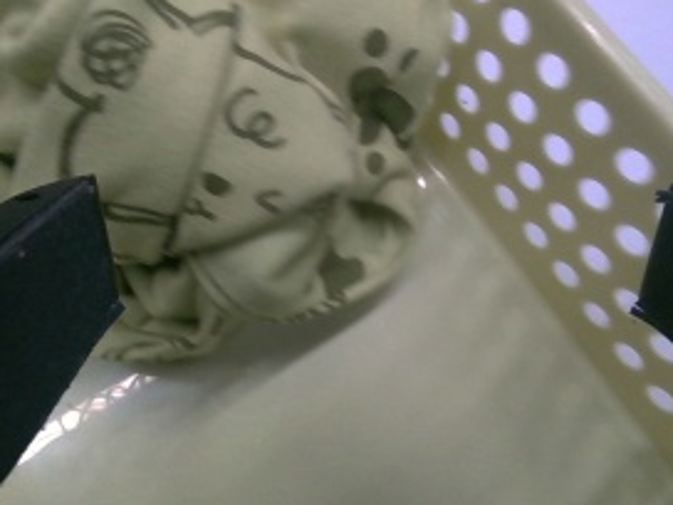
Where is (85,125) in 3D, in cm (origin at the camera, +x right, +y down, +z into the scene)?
(-4.9, -2.5, 10.4)

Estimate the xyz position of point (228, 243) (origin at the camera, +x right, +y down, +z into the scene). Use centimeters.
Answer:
(-2.4, -0.2, 11.8)

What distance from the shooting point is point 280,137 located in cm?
11.2

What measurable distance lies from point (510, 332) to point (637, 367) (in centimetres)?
3.8

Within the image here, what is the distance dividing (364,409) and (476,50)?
111 millimetres

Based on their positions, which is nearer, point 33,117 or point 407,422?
point 33,117

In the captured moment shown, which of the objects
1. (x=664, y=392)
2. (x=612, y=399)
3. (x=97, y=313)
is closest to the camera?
(x=97, y=313)

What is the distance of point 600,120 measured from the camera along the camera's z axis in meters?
0.127

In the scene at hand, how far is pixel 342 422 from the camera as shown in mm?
164

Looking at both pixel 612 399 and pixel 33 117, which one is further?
pixel 612 399

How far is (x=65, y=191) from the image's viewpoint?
0.247ft

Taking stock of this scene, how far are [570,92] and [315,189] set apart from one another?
68 millimetres

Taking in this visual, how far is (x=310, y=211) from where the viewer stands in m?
0.123

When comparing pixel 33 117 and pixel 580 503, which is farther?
pixel 580 503

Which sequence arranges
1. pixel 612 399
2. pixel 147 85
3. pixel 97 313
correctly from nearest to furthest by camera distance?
pixel 97 313 < pixel 147 85 < pixel 612 399

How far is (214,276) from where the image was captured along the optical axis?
12.2cm

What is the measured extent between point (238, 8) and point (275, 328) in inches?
3.73

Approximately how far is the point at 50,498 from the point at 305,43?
0.462 ft

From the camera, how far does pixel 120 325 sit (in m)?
0.142

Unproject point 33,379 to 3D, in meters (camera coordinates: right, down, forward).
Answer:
(-0.039, 0.016, 0.068)

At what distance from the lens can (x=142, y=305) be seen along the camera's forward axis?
140 mm

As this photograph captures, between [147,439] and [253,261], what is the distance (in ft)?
0.241

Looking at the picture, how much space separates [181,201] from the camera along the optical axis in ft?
0.361
